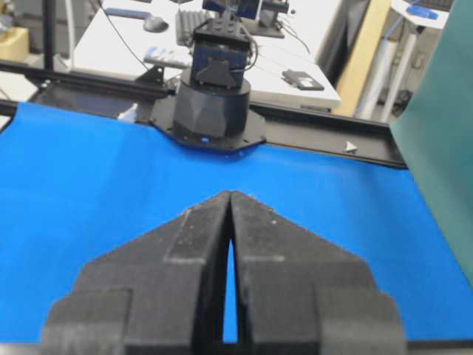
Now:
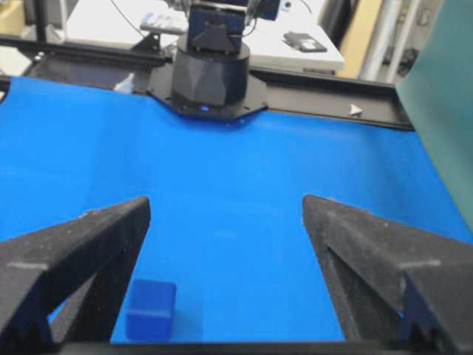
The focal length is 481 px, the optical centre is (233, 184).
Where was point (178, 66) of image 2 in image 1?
[181, 98]
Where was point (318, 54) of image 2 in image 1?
[315, 92]
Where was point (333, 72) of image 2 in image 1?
[329, 109]
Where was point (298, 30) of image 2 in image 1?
[297, 69]
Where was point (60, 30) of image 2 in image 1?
[67, 60]
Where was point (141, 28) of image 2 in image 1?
[145, 61]
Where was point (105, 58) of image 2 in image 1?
[110, 88]
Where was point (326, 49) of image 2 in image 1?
[323, 88]
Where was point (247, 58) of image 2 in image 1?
[247, 93]
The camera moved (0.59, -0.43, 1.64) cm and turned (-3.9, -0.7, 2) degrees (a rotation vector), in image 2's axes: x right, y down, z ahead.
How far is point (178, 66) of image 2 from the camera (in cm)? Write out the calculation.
Match in image 1: (181, 98)
Lens distortion: small
Without the rotation = (181, 98) rotated by (3.9, 0.7, -2) degrees = (183, 66)
Parallax in x = 183 - 178 = 5 px, too small to triangulate
Depth by eye ≈ 76.2 cm
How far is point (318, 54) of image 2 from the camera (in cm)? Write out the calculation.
Match in image 1: (315, 92)
Lens distortion: small
Without the rotation = (315, 92) rotated by (3.9, 0.7, -2) degrees = (319, 54)
Parallax in x = 319 - 318 = 1 px, too small to triangulate
Depth by eye ≈ 117.4 cm
